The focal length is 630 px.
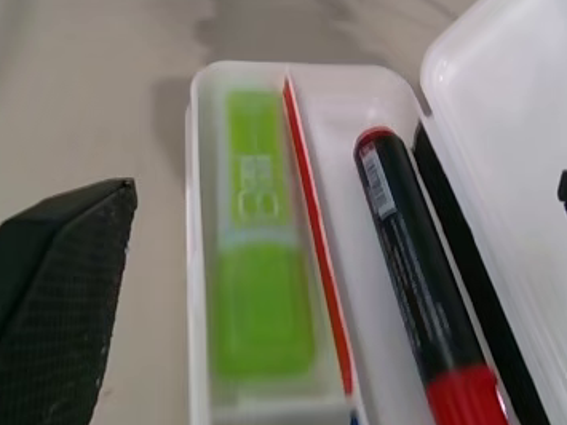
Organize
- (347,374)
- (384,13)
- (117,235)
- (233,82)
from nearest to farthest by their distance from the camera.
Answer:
(117,235)
(347,374)
(233,82)
(384,13)

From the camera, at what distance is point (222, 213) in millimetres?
204

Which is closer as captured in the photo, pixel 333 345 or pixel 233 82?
pixel 333 345

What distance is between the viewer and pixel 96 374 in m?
0.09

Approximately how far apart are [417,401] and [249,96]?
120 mm

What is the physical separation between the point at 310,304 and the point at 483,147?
0.09 m

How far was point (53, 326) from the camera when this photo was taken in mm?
72

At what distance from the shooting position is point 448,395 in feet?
0.56

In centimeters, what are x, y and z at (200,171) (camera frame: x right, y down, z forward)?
(-2.9, -1.5, 22.3)

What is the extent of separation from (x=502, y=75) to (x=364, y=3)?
12.1 centimetres

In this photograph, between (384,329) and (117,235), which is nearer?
(117,235)

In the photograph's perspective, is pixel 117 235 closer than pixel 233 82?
Yes

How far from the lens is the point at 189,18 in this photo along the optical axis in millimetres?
292

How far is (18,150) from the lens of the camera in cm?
22.8

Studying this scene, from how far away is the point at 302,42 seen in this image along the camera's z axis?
11.47 inches

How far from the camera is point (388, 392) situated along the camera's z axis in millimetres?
188

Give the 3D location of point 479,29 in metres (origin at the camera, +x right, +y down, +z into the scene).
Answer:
(0.074, -0.069, 0.230)

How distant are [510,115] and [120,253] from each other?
16.1 cm

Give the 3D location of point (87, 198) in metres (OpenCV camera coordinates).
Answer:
(-0.027, -0.002, 0.087)

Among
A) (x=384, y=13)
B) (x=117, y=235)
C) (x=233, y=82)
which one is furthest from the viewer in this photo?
(x=384, y=13)

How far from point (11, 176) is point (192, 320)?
0.289 ft

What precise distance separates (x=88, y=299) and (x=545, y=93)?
0.560ft

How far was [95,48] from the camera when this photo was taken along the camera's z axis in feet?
0.88
